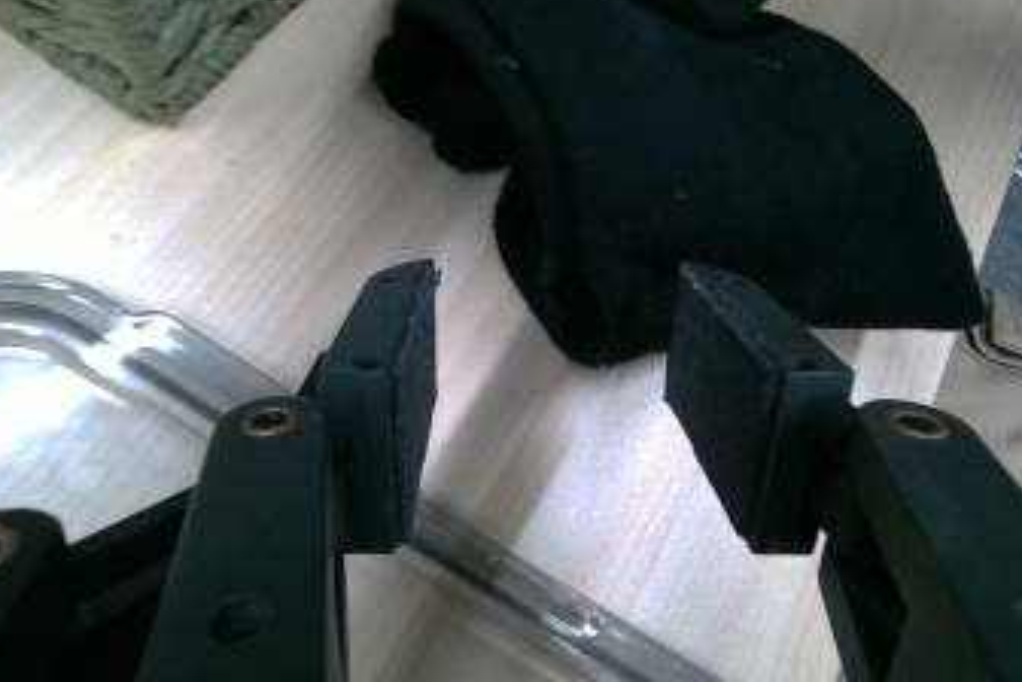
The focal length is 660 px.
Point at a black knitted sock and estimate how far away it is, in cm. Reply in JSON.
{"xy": [722, 153], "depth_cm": 13.1}
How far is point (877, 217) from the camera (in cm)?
13.9
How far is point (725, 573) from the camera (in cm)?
13.3
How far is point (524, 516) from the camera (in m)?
0.129
